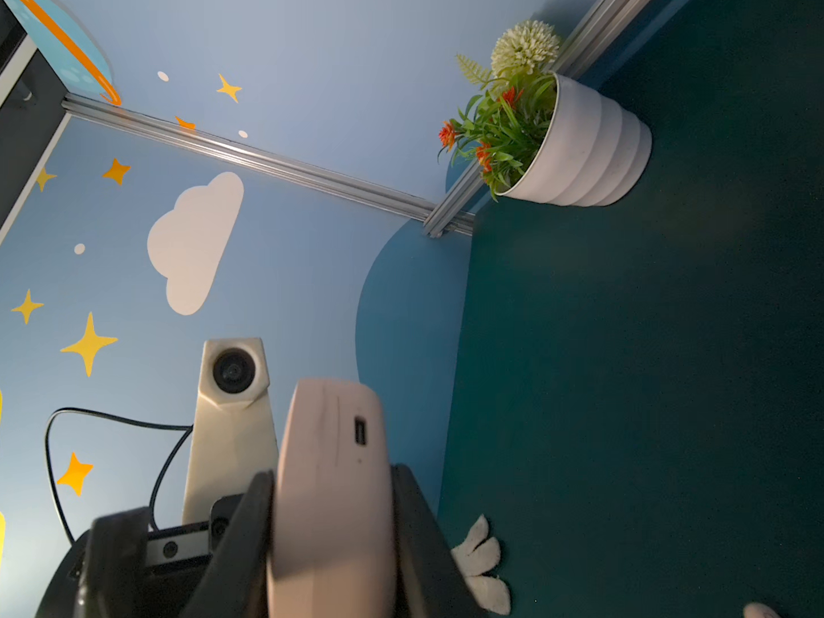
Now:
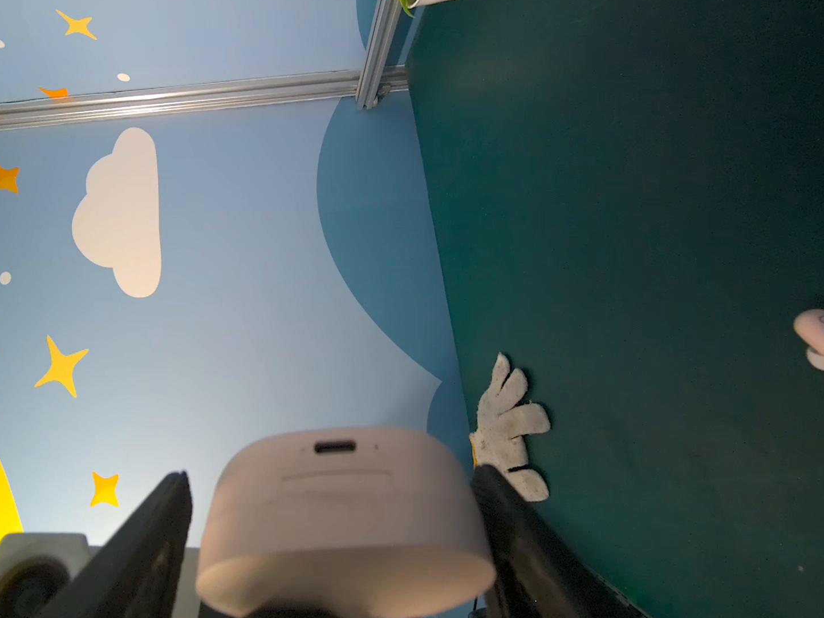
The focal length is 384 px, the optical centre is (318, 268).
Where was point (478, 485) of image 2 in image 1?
on the gripper
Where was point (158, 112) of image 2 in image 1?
[257, 169]
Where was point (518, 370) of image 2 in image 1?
[494, 540]
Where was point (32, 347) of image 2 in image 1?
[73, 315]
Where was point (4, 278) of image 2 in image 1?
[79, 248]
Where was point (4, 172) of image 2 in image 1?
[118, 165]
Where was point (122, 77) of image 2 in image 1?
[242, 134]
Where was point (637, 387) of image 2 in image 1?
[600, 608]
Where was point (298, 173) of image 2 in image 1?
[352, 266]
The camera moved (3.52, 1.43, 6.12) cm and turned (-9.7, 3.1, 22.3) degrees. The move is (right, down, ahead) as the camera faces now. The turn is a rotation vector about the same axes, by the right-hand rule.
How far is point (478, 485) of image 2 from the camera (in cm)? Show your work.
In image 1: it moves with the camera, so can't triangulate
Depth ≈ 8.8 cm
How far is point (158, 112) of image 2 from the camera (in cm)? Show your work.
In image 1: (257, 169)
Lens distortion: small, but non-square pixels can throw off triangulation
Depth ≈ 74.3 cm
